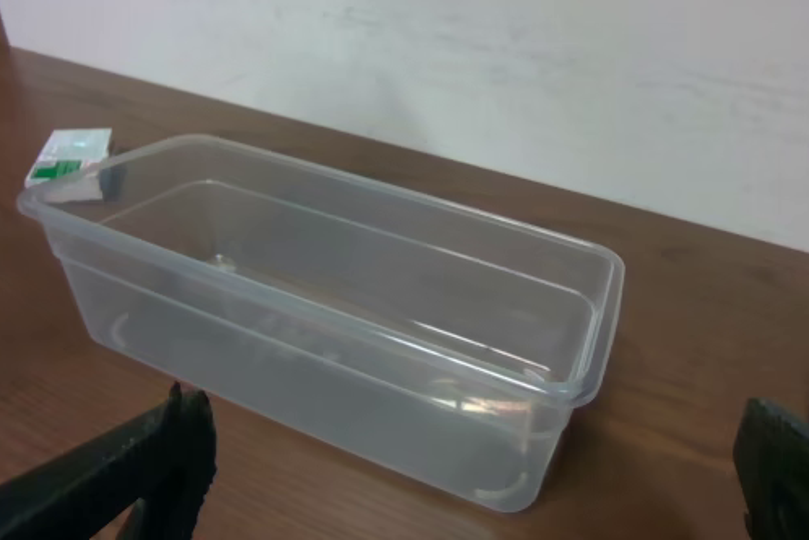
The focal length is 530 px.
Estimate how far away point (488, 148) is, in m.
0.633
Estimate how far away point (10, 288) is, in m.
0.356
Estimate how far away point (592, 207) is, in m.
0.586
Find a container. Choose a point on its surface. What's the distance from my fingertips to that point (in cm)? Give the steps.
Where the fingertips would meet: at (473, 438), depth ≈ 9.5 cm
Container: at (207, 246), depth ≈ 39.6 cm
Ahead = object depth - fingertip depth = 39.6 - 9.5 = 30.1 cm
Right of the fingertips ≈ -20.1 cm
Down from the fingertips ≈ -3.4 cm
Straight-line distance = √(ahead² + right² + down²) = √(30.1² + (-20.1)² + (-3.4)²) = 36.4 cm
